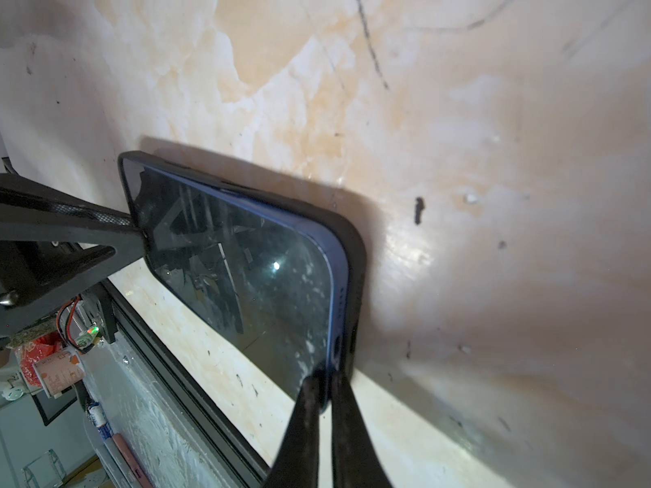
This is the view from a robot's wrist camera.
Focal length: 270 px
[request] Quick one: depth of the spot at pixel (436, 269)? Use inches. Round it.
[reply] 3 in
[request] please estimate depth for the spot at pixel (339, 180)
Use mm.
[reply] 84 mm
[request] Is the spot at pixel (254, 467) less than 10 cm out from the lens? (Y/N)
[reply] N
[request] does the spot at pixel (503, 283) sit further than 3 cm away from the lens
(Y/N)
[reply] Y
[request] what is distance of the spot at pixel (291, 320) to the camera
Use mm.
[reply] 94 mm
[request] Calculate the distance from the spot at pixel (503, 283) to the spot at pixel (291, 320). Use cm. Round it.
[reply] 6 cm
